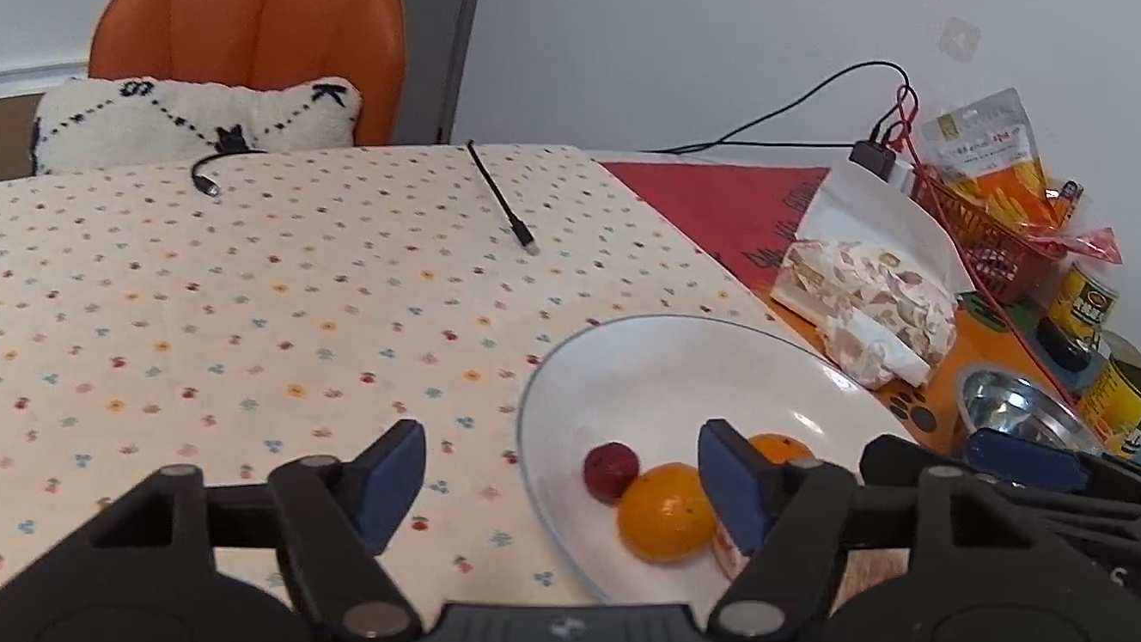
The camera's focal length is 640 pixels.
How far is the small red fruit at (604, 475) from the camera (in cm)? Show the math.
Real size: about 2.5 cm
Edges: (590, 494), (627, 446)
Size in pixels = sqrt((627 - 590)^2 + (494 - 446)^2) = 61 px
Distance from the camera = focal length * real size / size in pixels = 640 * 2.5 / 61 = 26.2 cm
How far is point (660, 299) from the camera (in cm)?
42.3
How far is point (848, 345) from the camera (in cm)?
39.3
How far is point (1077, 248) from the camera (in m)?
0.55
